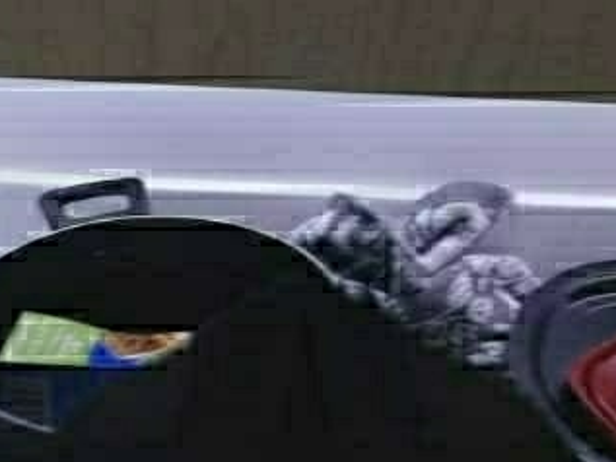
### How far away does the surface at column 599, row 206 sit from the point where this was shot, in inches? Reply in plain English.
The surface at column 599, row 206 is at a depth of 33.2in.

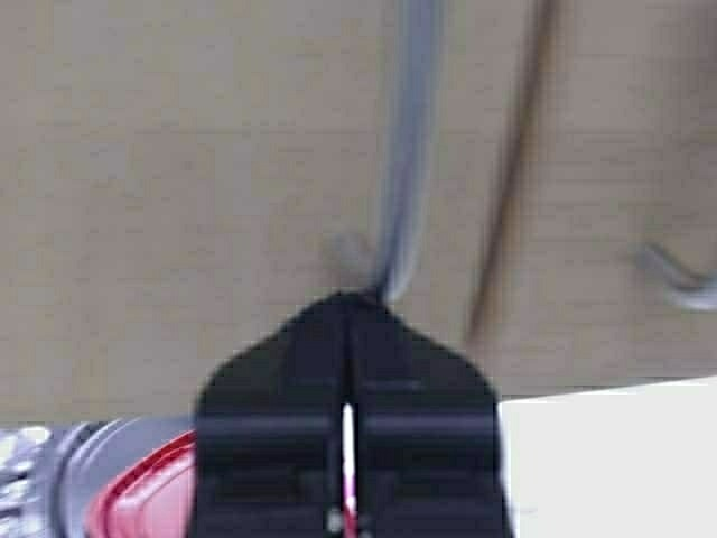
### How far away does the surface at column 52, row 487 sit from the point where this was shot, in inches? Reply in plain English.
The surface at column 52, row 487 is at a depth of 18.3in.

